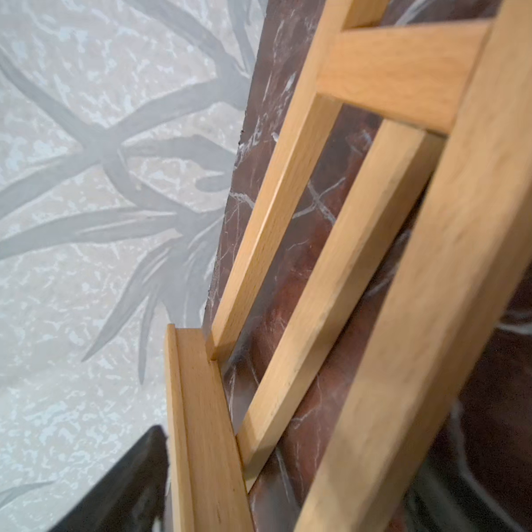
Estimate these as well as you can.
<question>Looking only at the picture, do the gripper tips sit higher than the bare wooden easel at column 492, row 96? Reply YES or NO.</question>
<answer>NO</answer>
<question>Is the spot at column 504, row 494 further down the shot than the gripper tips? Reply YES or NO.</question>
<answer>YES</answer>
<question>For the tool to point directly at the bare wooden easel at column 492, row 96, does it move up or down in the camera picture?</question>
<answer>up</answer>
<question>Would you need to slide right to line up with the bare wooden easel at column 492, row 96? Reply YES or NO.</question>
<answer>YES</answer>
